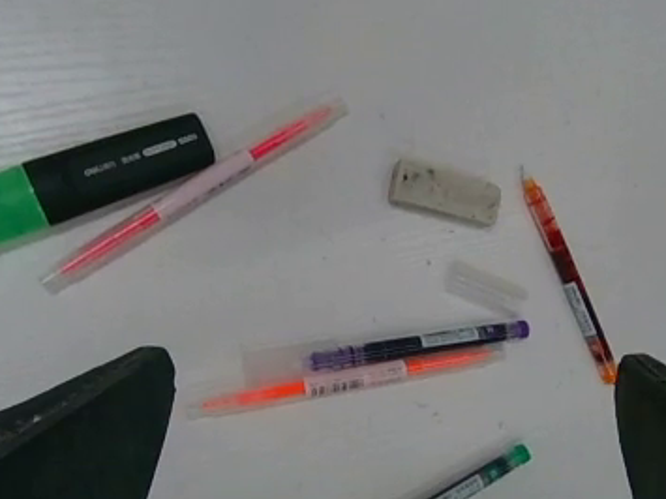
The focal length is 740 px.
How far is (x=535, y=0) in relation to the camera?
1.266 feet

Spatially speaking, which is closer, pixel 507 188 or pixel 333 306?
pixel 333 306

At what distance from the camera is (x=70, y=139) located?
32.3cm

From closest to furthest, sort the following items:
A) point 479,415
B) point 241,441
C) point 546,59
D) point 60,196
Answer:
point 60,196, point 241,441, point 479,415, point 546,59

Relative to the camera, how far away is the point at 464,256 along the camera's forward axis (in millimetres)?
360

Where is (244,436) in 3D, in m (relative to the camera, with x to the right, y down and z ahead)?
(-0.038, 0.082, 0.325)

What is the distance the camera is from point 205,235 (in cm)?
33.2

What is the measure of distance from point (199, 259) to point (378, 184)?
3.55 inches

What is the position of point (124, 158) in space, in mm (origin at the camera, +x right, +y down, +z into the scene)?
(-84, -37, 314)

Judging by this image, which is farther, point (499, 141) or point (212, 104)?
point (499, 141)

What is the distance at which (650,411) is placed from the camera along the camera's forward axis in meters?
0.120

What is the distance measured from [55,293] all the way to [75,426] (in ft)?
0.705

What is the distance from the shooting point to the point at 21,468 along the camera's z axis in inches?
3.87

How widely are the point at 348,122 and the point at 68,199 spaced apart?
128mm

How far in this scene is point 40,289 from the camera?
1.029ft

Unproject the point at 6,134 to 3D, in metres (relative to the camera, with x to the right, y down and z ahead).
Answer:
(-0.132, -0.047, 0.318)

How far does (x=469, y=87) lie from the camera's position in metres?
0.371

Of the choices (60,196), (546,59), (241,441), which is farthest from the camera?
(546,59)

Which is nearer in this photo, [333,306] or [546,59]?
[333,306]

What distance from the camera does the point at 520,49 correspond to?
0.380 metres

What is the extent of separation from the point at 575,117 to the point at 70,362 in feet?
0.899

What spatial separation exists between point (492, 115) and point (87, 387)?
0.960 ft
